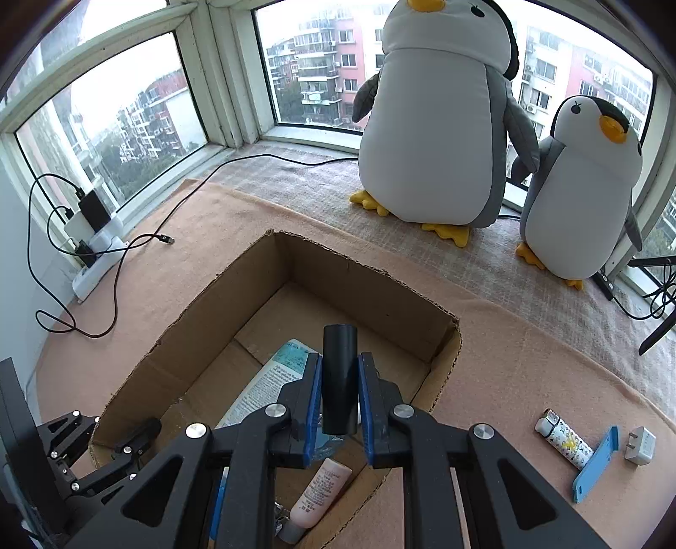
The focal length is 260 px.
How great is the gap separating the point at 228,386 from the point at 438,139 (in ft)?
0.95

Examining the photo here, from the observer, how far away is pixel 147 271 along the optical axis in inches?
11.57

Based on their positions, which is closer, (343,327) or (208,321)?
(343,327)

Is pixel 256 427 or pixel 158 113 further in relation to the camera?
pixel 158 113

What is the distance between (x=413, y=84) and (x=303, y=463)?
275mm

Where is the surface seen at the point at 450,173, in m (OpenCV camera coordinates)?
(0.109, -0.100, 0.225)

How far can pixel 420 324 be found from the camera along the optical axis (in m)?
0.17

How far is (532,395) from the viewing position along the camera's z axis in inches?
6.28

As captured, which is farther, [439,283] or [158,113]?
[158,113]

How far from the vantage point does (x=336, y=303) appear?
0.734 ft

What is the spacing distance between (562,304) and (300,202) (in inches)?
13.79

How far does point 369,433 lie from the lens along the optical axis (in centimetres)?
6.7

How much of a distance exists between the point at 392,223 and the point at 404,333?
153 millimetres

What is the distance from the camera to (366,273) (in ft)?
0.58

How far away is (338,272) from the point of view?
0.20 meters

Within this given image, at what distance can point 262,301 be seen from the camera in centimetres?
23.1

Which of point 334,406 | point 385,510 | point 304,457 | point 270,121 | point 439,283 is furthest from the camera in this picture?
point 270,121

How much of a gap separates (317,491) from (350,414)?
81mm

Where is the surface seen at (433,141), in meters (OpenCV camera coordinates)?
(0.089, -0.127, 0.212)

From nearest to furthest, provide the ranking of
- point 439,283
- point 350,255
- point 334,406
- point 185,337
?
point 334,406
point 185,337
point 439,283
point 350,255

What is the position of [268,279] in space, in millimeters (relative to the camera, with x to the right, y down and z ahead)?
(-62, 4, 228)

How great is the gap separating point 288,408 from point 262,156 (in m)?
0.48

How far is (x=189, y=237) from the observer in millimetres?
324
